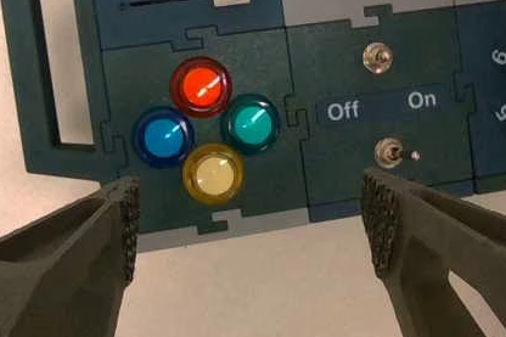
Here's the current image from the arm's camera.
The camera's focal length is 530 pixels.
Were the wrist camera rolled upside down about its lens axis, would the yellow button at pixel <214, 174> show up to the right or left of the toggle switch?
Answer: Right.
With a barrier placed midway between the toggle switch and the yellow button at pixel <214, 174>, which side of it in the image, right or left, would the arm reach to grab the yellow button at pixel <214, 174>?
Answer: Left.
